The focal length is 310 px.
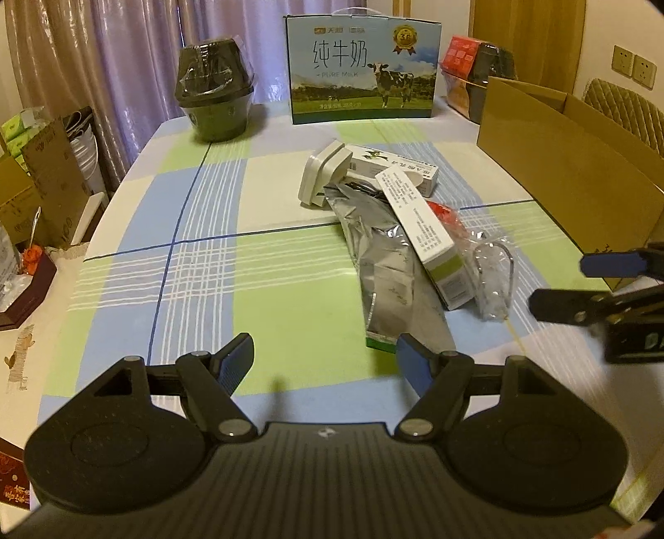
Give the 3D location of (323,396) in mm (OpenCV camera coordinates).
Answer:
(-1, 87, 189)

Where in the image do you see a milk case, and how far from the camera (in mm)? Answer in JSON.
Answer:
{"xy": [362, 68], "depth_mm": 448}

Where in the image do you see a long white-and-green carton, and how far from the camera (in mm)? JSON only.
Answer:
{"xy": [427, 236], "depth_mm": 200}

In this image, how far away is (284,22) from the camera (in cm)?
37.1

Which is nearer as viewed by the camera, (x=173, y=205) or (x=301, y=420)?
(x=301, y=420)

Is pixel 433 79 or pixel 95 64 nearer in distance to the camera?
pixel 433 79

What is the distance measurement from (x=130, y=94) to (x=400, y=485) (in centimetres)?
161.6

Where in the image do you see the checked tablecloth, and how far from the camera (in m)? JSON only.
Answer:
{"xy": [199, 265], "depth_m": 0.277}

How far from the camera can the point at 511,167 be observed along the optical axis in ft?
1.252

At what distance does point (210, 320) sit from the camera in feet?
0.764

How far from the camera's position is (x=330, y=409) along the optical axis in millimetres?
182

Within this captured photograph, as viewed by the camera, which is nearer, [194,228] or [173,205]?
[194,228]

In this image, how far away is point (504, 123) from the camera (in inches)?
14.50

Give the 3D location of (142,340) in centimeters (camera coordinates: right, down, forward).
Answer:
(-15.1, 6.3, 21.7)

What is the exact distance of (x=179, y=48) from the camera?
990 mm

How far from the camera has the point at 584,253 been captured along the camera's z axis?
0.893 feet

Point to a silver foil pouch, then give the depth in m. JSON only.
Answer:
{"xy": [390, 265], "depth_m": 0.194}

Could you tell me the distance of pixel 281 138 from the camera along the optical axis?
468 mm

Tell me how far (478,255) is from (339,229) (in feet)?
0.473

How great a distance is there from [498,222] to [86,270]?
0.473m

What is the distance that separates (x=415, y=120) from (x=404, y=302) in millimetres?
468

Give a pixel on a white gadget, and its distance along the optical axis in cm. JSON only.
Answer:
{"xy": [321, 176], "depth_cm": 29.6}
